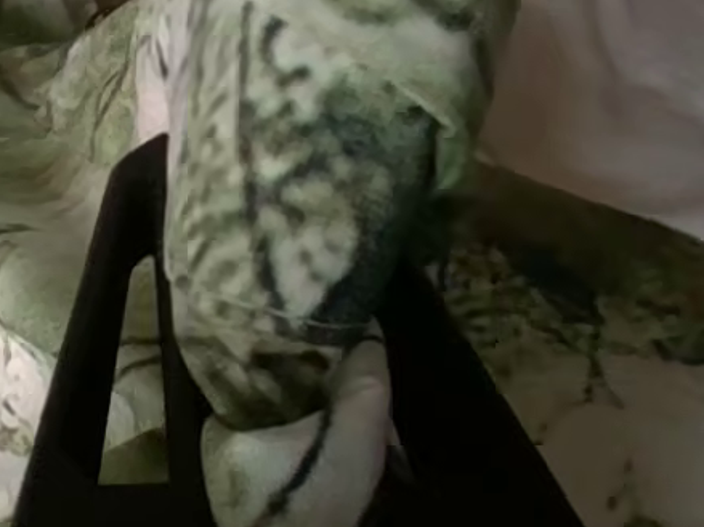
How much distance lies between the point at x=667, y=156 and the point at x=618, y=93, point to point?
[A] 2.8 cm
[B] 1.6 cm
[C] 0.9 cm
A
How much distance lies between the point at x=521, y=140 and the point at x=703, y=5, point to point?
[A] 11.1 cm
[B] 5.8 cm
A
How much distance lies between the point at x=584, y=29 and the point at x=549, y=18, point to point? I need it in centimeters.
1.3 cm
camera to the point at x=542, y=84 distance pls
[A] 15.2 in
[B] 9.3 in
A
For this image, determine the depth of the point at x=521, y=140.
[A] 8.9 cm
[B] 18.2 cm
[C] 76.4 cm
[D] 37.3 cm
D
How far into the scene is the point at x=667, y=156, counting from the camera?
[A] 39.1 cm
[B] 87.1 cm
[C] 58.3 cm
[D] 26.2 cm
A
